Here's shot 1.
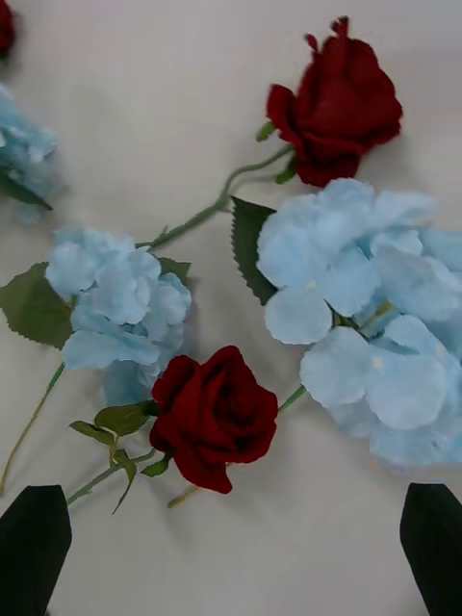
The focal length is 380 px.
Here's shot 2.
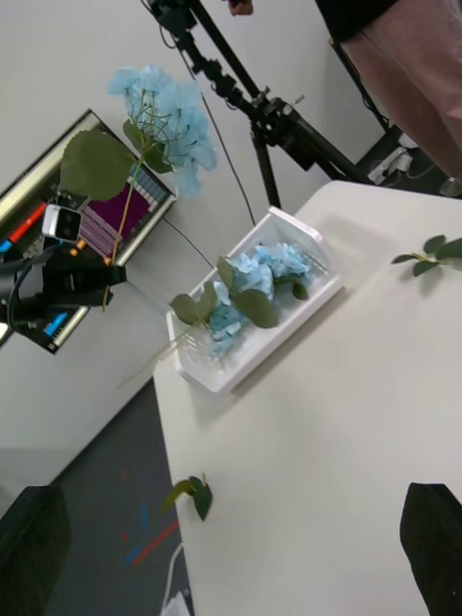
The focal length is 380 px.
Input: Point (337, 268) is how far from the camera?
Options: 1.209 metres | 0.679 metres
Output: 0.679 metres
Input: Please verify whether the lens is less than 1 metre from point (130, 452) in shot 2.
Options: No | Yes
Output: No
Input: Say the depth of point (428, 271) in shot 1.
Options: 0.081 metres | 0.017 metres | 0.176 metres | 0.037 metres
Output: 0.176 metres
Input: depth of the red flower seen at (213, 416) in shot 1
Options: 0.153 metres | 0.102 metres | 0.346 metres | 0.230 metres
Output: 0.230 metres
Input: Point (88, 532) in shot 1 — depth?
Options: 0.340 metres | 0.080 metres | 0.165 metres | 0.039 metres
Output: 0.340 metres
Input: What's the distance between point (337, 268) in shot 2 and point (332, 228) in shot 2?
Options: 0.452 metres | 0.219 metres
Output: 0.219 metres
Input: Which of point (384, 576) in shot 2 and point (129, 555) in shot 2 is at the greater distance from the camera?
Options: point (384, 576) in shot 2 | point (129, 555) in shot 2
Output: point (129, 555) in shot 2
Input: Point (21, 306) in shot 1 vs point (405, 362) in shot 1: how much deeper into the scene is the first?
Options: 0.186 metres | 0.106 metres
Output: 0.186 metres
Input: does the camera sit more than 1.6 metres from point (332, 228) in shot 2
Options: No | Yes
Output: No
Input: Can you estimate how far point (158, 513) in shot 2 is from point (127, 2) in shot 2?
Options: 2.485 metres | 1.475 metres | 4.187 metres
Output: 2.485 metres
